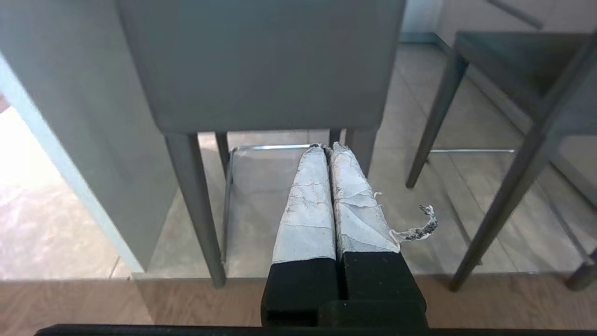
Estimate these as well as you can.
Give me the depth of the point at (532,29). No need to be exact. Roughly 131 cm from the viewpoint.
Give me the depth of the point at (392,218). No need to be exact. Roughly 108 cm from the viewpoint.
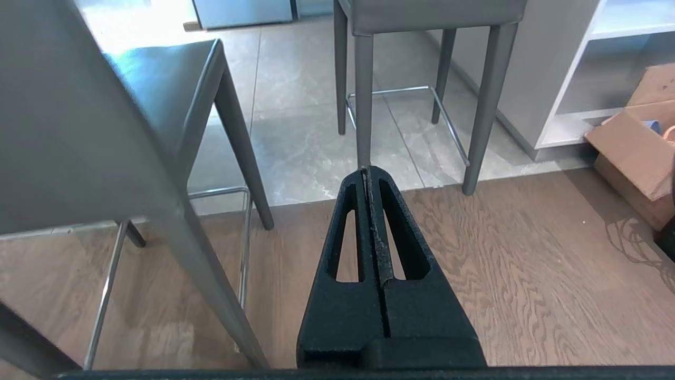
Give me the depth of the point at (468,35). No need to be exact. Roughly 148 cm from the viewpoint.
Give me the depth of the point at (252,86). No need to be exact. Roughly 175 cm from the viewpoint.
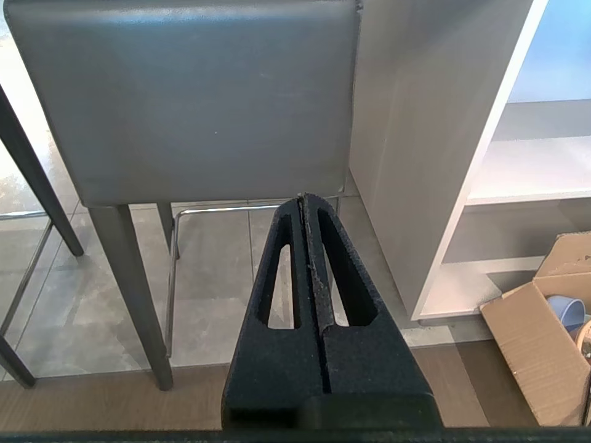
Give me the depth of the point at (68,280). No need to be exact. Roughly 114 cm from the viewpoint.
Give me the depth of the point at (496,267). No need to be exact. Roughly 107 cm from the viewpoint.
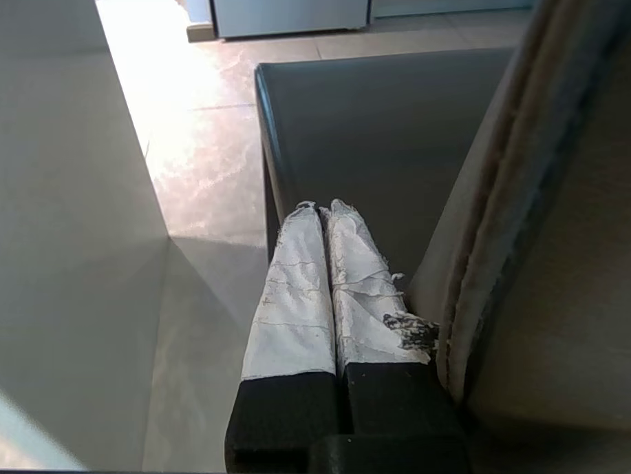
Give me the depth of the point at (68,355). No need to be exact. Roughly 50 cm from the viewpoint.
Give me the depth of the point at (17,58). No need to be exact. Roughly 45 cm from the viewpoint.
